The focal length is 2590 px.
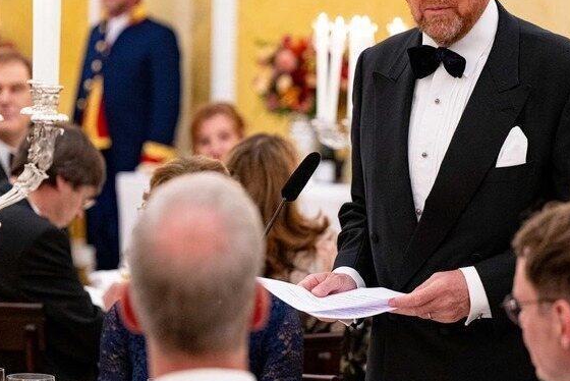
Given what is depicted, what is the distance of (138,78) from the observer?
15.8 m

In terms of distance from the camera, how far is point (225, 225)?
10.5 ft

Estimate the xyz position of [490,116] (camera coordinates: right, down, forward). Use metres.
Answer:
(0.42, -0.15, 5.36)

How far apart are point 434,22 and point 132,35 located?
10.4 m

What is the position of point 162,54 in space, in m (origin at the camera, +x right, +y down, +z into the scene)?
(-0.74, -0.82, 15.71)

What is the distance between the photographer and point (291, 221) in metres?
8.18

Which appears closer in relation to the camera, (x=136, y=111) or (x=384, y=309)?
(x=384, y=309)

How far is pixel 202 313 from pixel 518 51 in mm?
2398

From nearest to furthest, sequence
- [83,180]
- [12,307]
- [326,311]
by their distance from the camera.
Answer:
1. [326,311]
2. [12,307]
3. [83,180]

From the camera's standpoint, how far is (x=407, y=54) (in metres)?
5.61

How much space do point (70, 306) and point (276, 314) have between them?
226 cm

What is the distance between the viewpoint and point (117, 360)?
6437mm

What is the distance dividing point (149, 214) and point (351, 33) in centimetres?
761

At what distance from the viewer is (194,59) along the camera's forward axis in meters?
16.3

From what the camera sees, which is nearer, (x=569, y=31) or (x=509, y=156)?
(x=509, y=156)

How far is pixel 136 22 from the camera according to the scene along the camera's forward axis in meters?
15.8

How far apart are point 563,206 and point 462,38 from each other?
1785 mm

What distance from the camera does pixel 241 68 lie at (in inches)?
636

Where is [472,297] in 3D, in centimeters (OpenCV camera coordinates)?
(37, 21, 505)

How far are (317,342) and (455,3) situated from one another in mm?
2345

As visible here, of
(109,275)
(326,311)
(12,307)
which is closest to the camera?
(326,311)

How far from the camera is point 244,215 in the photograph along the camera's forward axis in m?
3.23
